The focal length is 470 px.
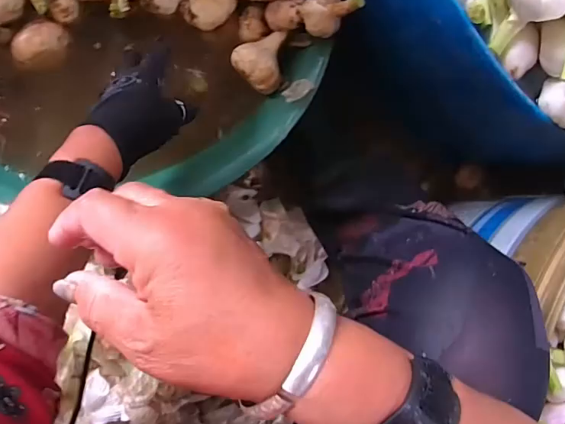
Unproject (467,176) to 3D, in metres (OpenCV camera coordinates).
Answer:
(0.274, -0.043, 0.651)

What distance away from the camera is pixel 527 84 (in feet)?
1.157

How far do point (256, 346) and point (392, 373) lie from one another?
0.204ft

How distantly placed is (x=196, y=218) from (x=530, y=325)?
0.715ft

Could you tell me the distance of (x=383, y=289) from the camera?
0.324 metres

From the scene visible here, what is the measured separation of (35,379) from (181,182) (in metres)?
0.275

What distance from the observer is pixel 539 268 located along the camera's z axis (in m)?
0.363

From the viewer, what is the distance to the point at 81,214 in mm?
186

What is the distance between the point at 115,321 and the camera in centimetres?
17.4

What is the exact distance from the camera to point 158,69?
0.416 metres

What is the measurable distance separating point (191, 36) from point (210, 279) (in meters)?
0.410

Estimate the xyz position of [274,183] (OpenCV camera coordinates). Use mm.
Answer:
(-11, -38, 627)

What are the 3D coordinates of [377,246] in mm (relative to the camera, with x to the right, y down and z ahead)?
(78, 29, 376)

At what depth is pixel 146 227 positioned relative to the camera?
173 mm

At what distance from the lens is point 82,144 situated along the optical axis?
326 mm

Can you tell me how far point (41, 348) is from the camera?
0.244 m
